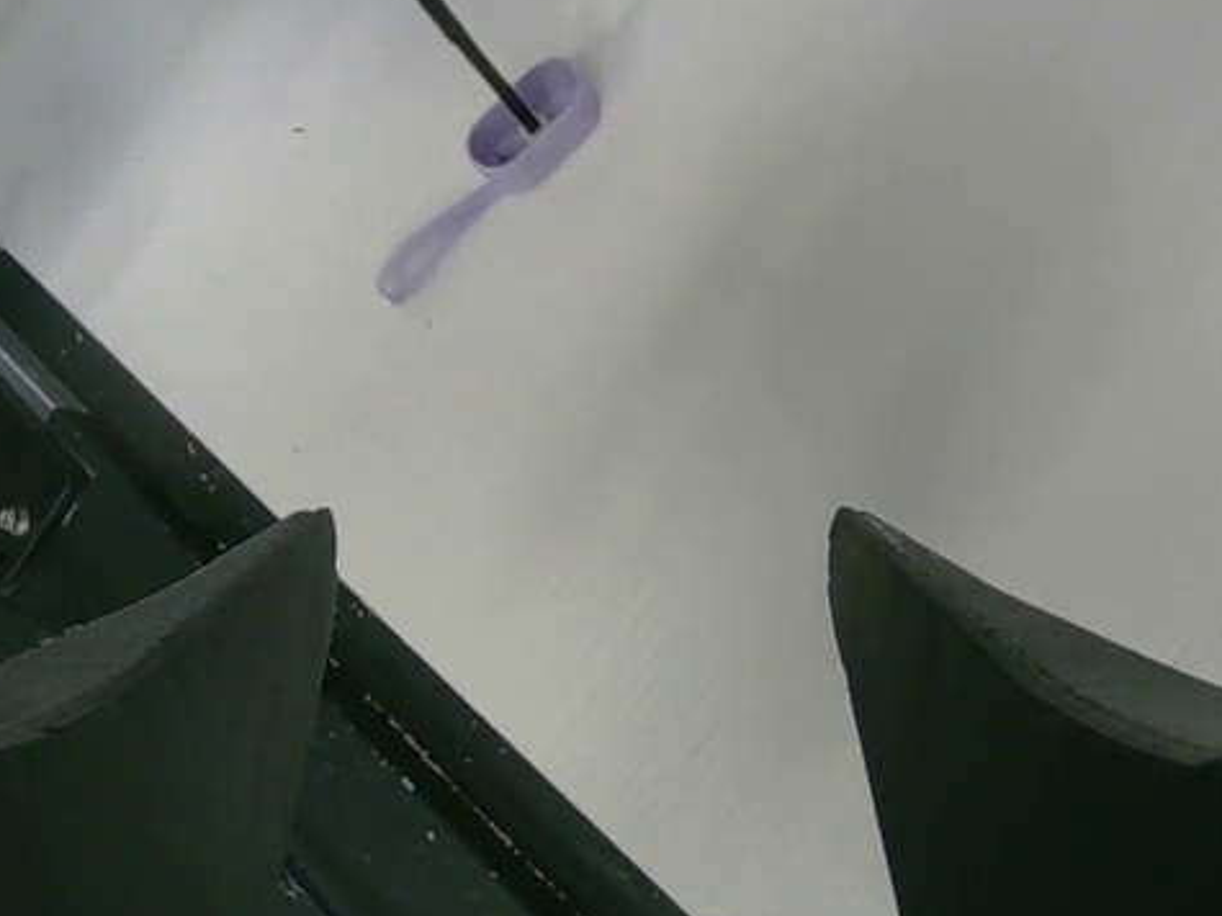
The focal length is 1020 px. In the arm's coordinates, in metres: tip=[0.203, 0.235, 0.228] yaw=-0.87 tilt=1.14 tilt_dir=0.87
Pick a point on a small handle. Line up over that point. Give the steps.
Small handle: pixel (433, 248)
Spot straight below the gripper: (818, 595)
Offset right in the picture ≈ -0.150 m
Offset up in the picture ≈ 0.148 m
Picture right, in the arm's axes = (cos(yaw), sin(yaw)) = (cos(-0.87), sin(-0.87)) = (0.645, -0.764)
Picture up, in the arm's axes = (-sin(yaw), cos(yaw)) = (0.764, 0.645)
Move = offset right × picture right + offset up × picture up = -0.150 × (0.645, -0.764) + 0.148 × (0.764, 0.645) = (0.016, 0.210) m
New position = tip + move = (0.203, 0.235) + (0.016, 0.210) = (0.219, 0.445) m
Distance to move = √(0.016² + 0.210²) = 0.211 m
Lined up before the move (within 0.02 m)? 0.211 ≥ 0.02, so no
